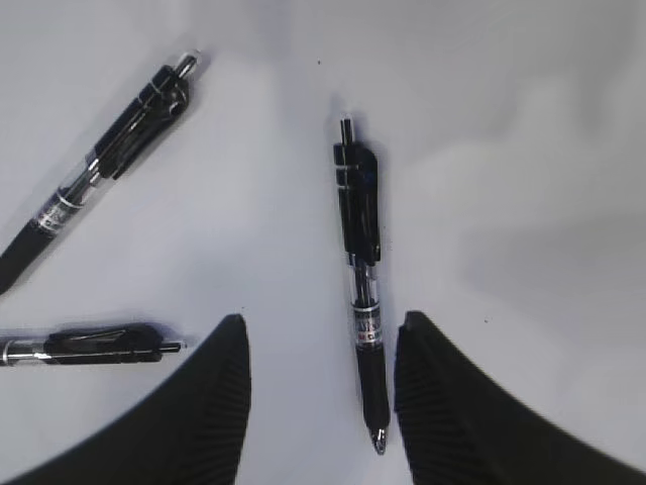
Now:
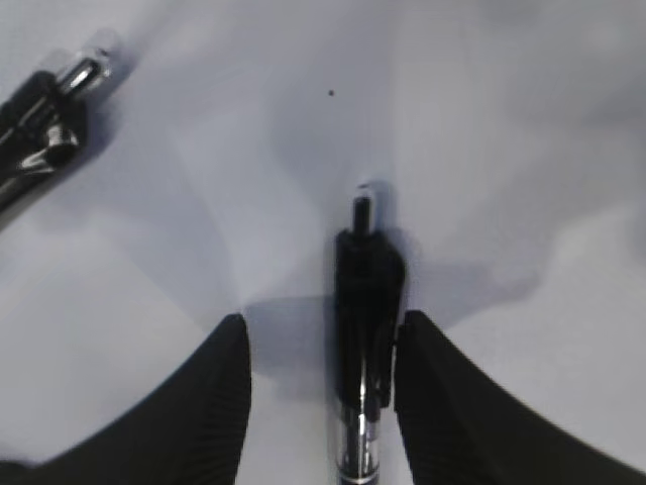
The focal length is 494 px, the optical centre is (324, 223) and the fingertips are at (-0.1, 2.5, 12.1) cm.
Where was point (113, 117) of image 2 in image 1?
[202, 89]
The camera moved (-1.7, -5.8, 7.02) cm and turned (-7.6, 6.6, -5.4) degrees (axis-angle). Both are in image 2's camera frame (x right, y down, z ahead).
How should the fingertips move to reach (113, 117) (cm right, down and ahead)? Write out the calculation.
Same point in image 1: (202, 89)
Lens distortion: small
Corrected for the turn = (202, 89) rotated by (7.6, -6.6, 5.4) degrees = (150, -6)
Disparity in y = -6 − 117 = -123 px
Pixels from centre = -6 − 223 = -229 px
Depth = (focal length × move down − pixels from centre × move ahead) ÷ disparity = (494 × (-5.8) − (-229) × 7.02) ÷ (-123) = (-2865.2 − (-1607.58)) ÷ (-123) = -1257.62 ÷ (-123) = 10.2 cm
Right of the camera = (x − centre x) × depth ÷ focal length = (113 − 324) × 10.2 ÷ 494 = -4.4 cm
Down from the camera = (y − centre y) × depth ÷ focal length = (117 − 223) × 10.2 ÷ 494 = -2.2 cm
From the fingertips = (right, down, depth) − fingertips = (-4.4, -2.2, 10.2) − (-0.1, 2.5, 12.1) = (-4.3, -4.7, -1.9) cm
Would closing now pinch that exact spot? no
